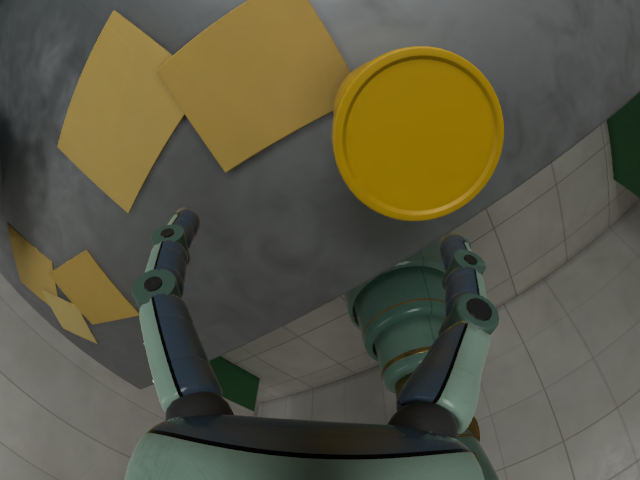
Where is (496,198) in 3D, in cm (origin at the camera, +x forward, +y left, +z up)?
(25.0, -18.7, 4.4)

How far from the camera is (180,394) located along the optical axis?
0.122ft

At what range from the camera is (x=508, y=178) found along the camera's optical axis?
0.237m

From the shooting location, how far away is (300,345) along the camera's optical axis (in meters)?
1.604

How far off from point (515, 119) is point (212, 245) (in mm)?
344

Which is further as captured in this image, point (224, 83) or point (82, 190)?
point (82, 190)

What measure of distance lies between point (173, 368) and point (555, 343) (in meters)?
1.643

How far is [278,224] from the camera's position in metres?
0.277

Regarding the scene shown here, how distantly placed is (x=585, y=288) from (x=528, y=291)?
37.0 cm

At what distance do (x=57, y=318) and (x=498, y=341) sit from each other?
6.102 feet

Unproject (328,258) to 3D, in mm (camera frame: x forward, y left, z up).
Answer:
(300, -9, -20)

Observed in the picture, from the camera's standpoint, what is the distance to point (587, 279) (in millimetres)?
1029

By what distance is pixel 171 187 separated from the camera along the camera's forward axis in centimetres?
25.5

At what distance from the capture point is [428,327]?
0.509 metres

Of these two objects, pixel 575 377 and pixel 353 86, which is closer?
pixel 353 86

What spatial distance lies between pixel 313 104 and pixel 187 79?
0.367ft

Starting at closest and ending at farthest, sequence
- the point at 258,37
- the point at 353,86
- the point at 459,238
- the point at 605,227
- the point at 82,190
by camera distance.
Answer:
1. the point at 459,238
2. the point at 353,86
3. the point at 258,37
4. the point at 82,190
5. the point at 605,227

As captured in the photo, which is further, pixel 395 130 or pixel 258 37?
pixel 258 37

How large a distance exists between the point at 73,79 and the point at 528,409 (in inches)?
69.03

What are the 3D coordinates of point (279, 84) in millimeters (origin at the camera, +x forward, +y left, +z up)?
(197, 32, 125)

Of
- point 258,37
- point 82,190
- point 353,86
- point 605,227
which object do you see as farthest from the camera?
point 605,227

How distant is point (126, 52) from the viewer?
0.170m

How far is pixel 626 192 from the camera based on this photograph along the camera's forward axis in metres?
0.904
